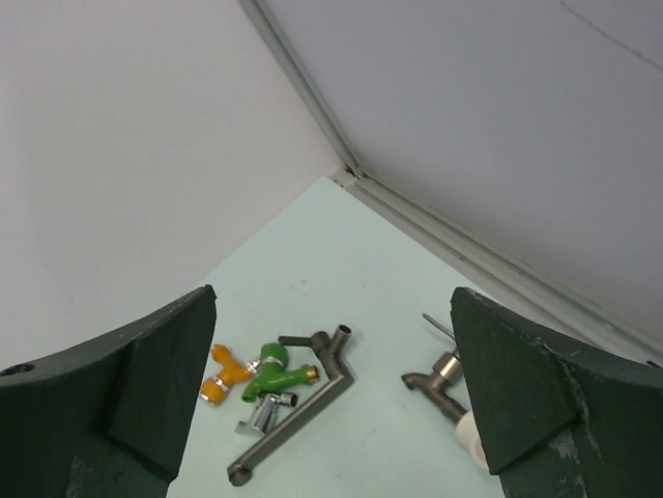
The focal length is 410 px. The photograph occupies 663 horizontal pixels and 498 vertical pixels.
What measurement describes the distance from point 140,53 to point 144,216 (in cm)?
27.3

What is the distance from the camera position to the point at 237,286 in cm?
74.8

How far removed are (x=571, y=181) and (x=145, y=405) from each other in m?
0.351

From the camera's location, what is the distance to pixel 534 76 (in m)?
0.286

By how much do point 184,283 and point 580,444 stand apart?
847mm

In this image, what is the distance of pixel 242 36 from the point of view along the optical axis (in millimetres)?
680

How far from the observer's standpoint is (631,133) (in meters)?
0.253

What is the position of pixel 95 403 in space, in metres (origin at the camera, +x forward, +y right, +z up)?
(0.077, -0.046, -0.029)

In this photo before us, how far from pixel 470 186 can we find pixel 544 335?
41.9 cm

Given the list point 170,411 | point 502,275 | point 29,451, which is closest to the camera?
point 29,451

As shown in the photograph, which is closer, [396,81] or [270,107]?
[396,81]

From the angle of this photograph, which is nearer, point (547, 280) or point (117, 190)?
point (547, 280)

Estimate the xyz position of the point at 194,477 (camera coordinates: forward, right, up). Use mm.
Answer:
(528, -187, -297)

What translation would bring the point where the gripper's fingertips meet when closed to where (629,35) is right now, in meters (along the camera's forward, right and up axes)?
(0.065, 0.158, 0.132)

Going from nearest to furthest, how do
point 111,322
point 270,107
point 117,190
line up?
point 117,190
point 270,107
point 111,322

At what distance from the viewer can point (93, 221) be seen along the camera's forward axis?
706 mm

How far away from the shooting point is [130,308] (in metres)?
0.811

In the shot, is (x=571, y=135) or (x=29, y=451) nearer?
(x=29, y=451)

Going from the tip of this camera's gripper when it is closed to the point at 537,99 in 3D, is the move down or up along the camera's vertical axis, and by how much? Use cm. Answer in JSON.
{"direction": "up", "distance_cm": 13.0}

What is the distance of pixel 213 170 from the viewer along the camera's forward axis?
2.490ft

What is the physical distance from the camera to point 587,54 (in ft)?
0.791

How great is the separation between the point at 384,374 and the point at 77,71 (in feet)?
2.040

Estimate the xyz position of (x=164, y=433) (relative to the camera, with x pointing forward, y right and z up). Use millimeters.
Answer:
(107, -46, -48)

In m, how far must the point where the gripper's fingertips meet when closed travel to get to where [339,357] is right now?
0.392

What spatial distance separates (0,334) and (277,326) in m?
0.525

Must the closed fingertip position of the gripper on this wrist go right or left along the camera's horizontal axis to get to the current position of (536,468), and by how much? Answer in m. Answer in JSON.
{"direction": "right", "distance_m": 0.045}

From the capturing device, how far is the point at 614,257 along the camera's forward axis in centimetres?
35.6
